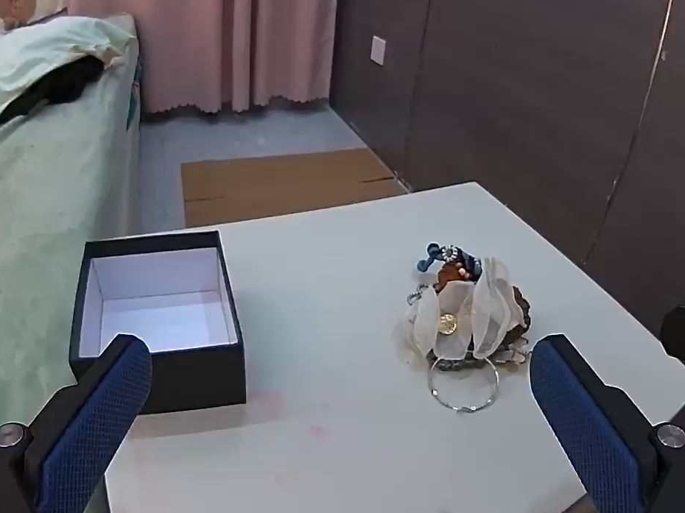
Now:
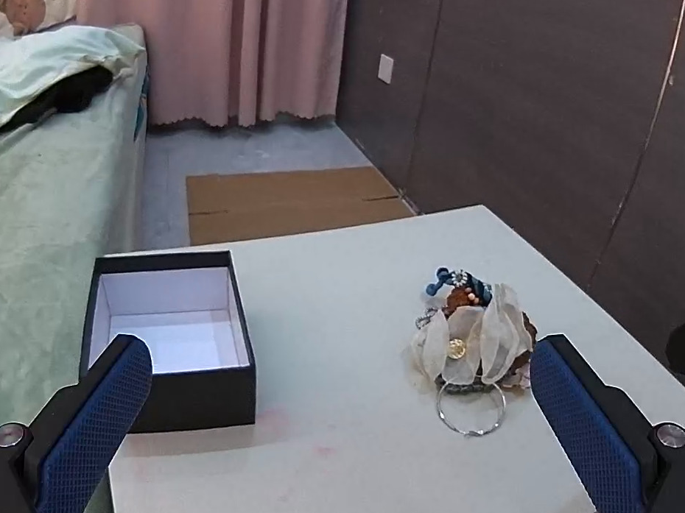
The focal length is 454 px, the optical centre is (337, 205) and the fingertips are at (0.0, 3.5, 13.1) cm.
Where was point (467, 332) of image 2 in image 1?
[458, 307]
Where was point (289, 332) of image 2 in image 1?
[281, 312]
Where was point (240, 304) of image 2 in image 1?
[229, 283]
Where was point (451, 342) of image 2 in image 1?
[441, 318]
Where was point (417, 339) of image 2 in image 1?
[408, 316]
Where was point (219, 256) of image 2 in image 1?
[208, 236]
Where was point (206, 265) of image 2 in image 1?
[195, 246]
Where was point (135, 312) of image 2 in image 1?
[127, 296]
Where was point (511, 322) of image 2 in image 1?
[502, 297]
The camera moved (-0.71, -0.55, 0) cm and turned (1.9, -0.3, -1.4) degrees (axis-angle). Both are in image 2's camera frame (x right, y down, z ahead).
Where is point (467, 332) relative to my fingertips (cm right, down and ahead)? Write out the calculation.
Same point in image 1: (458, 307)
Lens distortion: small
With the camera's turn undone = (458, 307) rotated by (-1.9, 0.3, 1.4) degrees = (459, 326)
Parallax in x = 459 - 467 = -8 px, too small to triangulate
Depth by eye ~ 31.3 cm
Right of the camera ~ 9.4 cm
Down from the camera ~ 9.3 cm
From the fingertips = (right, down, depth) - fingertips = (9.4, 9.3, 31.3) - (0.0, 3.5, 13.1) = (9.4, 5.8, 18.2) cm
If I closed now, would that point be between the fingertips? no
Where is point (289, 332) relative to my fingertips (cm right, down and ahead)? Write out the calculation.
Same point in image 1: (281, 312)
Lens distortion: small
With the camera's turn undone = (281, 312) rotated by (-1.9, 0.3, 1.4) degrees = (280, 327)
Parallax in x = 280 - 289 = -9 px, too small to triangulate
Depth by eye ~ 34.6 cm
Right of the camera ~ -3.8 cm
Down from the camera ~ 10.0 cm
From the fingertips = (right, down, depth) - fingertips = (-3.8, 10.0, 34.6) - (0.0, 3.5, 13.1) = (-3.8, 6.5, 21.5) cm
If I closed now, would that point be between the fingertips? no
